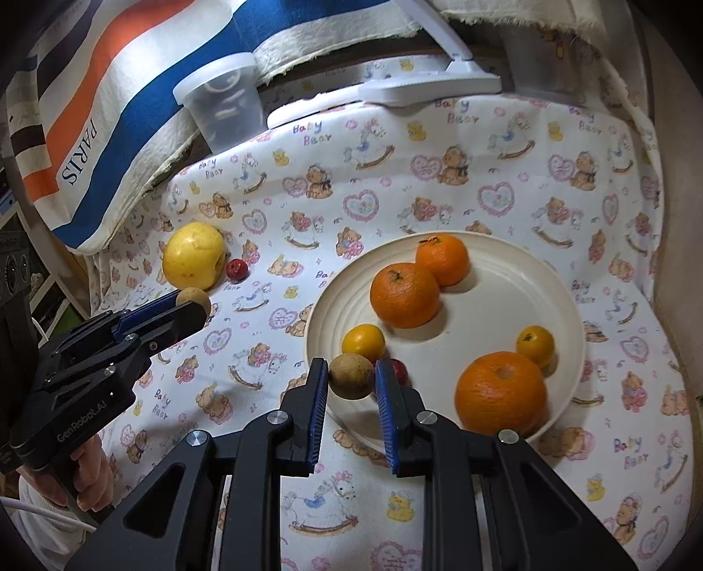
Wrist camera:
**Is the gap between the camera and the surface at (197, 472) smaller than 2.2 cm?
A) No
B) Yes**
A) No

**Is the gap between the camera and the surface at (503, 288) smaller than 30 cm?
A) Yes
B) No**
A) Yes

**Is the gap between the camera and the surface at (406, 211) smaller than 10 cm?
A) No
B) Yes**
A) No

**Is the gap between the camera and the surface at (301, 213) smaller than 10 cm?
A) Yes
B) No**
B) No

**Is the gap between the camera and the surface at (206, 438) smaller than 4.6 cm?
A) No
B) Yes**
A) No

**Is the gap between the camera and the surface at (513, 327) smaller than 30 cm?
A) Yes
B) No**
A) Yes

